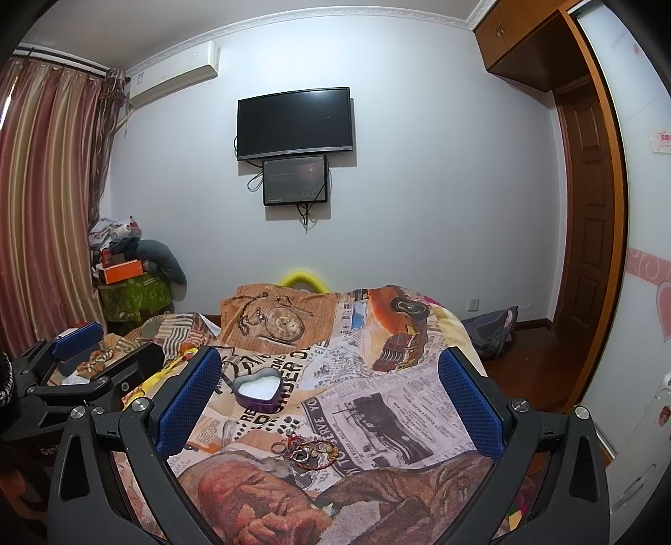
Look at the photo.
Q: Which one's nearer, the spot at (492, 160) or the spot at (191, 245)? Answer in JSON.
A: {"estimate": "spot at (492, 160)"}
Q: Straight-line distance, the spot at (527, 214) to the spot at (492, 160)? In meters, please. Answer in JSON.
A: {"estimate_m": 0.48}
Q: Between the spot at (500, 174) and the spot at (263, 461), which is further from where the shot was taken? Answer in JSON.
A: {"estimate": "spot at (500, 174)"}
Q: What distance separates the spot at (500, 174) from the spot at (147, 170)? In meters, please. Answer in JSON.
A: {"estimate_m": 2.63}
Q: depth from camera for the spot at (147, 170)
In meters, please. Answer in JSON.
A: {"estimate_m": 1.56}
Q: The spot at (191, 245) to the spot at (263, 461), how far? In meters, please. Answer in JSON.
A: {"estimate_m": 1.74}
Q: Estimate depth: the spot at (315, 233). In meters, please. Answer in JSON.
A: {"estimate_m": 1.61}
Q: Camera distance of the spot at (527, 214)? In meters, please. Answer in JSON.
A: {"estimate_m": 1.44}
